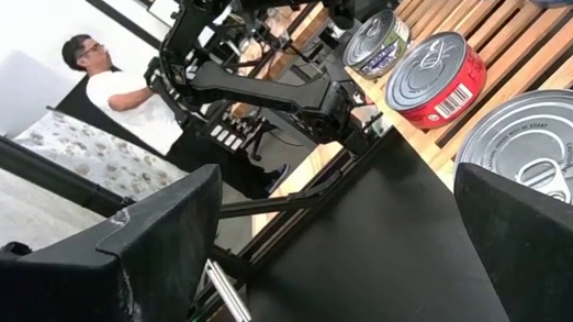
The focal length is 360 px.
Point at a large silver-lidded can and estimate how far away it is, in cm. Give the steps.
Position in the image: (377, 46)
Opposite edges: (354, 69), (402, 21)
Span in the image = √((402 - 354)² + (69 - 21)²) = 68 px
Real span ≈ 7.9 cm
Depth = focal length · real span / span in the image = 360 · 7.9 / 68 = 41.8 cm
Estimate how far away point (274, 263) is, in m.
0.71
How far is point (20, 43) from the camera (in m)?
3.25
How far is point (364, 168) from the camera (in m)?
0.65
